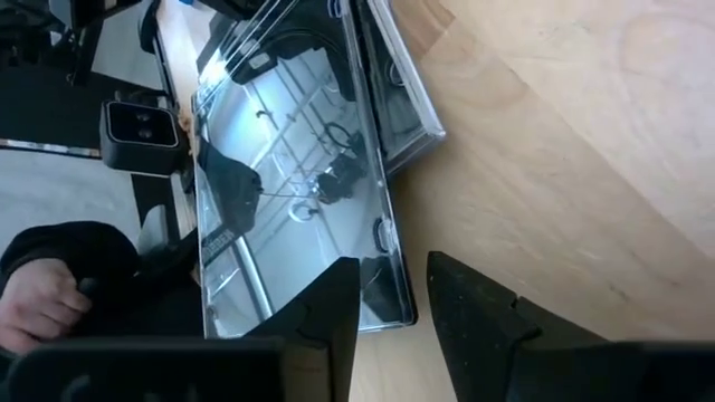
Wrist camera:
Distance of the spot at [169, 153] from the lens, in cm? 26.3 centimetres
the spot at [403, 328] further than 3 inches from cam yes
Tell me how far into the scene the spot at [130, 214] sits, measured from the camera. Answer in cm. 207.0 centimetres
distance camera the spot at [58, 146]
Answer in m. 2.077 metres
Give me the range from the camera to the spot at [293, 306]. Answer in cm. 7.0 centimetres
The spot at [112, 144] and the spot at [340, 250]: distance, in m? 0.197 metres
